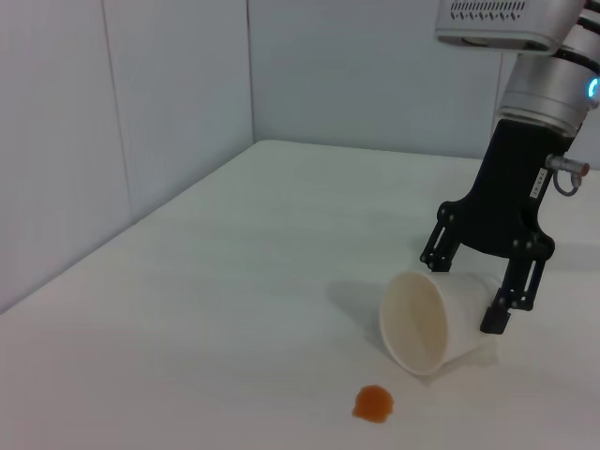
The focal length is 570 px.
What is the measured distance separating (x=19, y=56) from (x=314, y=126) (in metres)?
0.543

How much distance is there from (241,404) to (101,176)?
1.042ft

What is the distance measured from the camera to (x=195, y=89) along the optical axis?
0.767 meters

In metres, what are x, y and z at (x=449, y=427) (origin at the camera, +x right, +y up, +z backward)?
(0.100, -0.130, -0.372)

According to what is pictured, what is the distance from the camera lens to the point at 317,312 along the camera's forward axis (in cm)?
49.2

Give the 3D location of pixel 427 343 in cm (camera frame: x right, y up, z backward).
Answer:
(9.6, -8.4, -41.4)

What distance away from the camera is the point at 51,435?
1.180ft

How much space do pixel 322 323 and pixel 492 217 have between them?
16.5cm

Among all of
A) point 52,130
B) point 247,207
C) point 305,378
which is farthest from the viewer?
point 247,207

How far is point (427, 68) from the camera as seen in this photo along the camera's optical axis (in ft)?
2.816

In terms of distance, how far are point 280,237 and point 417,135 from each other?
384 mm

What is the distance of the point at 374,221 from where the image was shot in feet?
2.207

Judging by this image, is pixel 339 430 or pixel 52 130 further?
pixel 52 130

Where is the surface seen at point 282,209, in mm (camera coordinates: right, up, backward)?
(-14, 22, -701)

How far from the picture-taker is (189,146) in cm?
77.0

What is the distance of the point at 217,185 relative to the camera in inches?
30.57

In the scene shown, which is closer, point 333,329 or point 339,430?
point 339,430

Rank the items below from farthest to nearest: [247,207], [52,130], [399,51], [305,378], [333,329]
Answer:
[399,51]
[247,207]
[52,130]
[333,329]
[305,378]

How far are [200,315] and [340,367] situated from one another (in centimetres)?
13.2

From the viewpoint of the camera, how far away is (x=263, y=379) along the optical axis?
412 mm

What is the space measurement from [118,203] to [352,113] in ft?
1.437

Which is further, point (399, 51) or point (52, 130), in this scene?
point (399, 51)

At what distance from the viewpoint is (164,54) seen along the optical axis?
0.685m
